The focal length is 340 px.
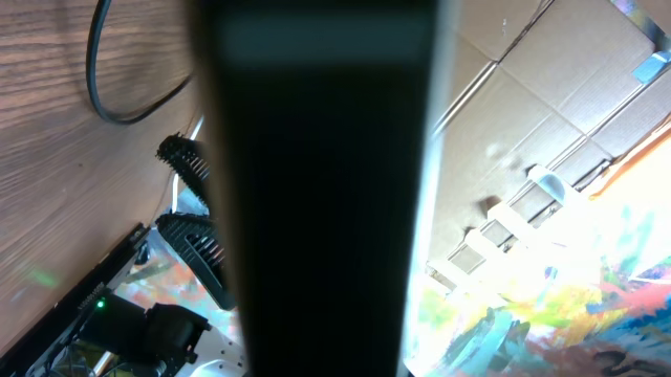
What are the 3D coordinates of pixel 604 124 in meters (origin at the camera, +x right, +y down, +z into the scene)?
(0.687, -0.167, 0.864)

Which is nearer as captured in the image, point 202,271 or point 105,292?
point 202,271

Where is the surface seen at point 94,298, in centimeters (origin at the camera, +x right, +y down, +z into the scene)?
(-30.8, 14.1, 43.1)

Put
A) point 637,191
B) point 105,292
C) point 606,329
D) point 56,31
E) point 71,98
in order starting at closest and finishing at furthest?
point 56,31 → point 71,98 → point 105,292 → point 637,191 → point 606,329

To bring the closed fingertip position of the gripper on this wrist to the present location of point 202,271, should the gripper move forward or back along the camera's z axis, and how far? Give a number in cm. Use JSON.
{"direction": "forward", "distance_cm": 12.2}

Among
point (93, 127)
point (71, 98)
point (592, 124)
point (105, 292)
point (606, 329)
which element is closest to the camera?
point (71, 98)

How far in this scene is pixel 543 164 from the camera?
0.938 metres

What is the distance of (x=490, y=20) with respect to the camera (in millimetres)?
761

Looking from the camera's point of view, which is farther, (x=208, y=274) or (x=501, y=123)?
(x=501, y=123)

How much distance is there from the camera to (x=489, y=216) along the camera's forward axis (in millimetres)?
1041

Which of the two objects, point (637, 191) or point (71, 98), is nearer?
point (71, 98)

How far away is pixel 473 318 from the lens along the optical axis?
1.289 meters

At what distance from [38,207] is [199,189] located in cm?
11.3

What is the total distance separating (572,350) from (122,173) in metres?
0.407

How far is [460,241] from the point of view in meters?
1.103

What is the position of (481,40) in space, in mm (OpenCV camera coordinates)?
(337, -345, 783)

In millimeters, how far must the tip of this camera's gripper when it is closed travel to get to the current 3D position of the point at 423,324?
1368

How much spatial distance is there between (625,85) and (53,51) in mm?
1073

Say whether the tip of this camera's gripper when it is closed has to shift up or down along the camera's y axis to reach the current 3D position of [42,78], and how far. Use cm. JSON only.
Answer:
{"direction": "up", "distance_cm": 9.4}

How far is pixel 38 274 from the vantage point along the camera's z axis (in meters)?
0.315

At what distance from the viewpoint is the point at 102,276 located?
18.00 inches

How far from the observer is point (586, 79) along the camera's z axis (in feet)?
2.666

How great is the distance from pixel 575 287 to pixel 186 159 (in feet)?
4.413

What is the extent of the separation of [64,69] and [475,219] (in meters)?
1.053

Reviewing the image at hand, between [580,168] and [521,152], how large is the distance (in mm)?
175

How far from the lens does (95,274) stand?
0.452m

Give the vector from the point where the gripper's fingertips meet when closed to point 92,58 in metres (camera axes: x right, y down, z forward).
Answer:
(-0.143, -0.111, 0.104)
